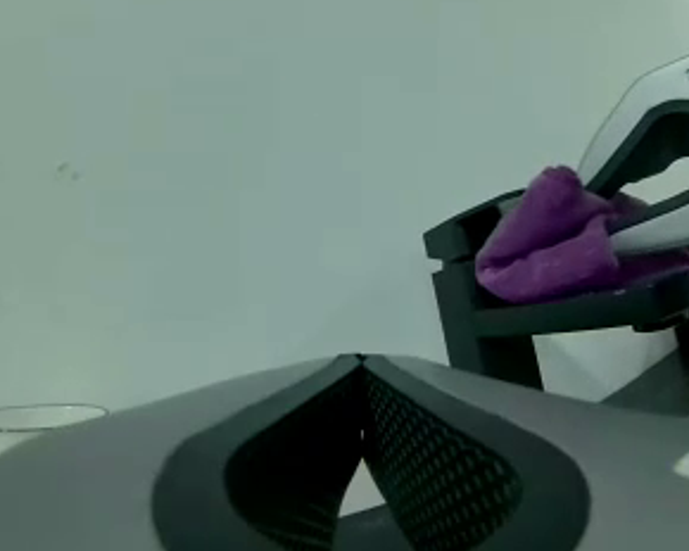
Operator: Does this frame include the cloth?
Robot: Yes
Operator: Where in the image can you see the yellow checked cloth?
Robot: Can't see any yellow checked cloth
